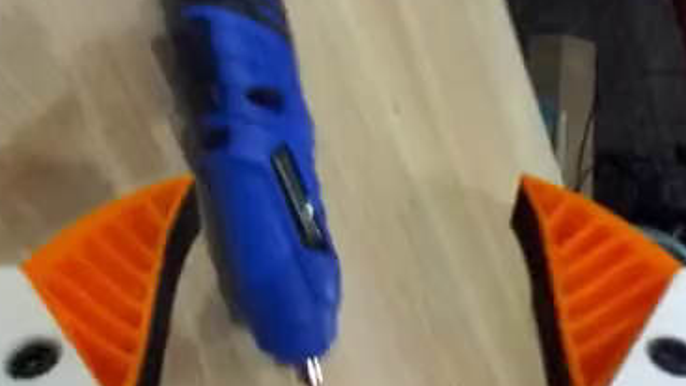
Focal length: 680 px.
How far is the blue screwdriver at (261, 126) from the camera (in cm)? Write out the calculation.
Physical span ≈ 3.2 cm
Edge pixels: (192, 140), (309, 118)
Span in pixels = √((309 − 192)² + (140 − 118)²) = 119 px
Depth = focal length × physical span / span in pixels = 680 × 3.2 / 119 = 18.3 cm
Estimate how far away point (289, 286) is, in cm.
18.1
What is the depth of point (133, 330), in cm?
13.0
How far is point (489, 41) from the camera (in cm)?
29.1
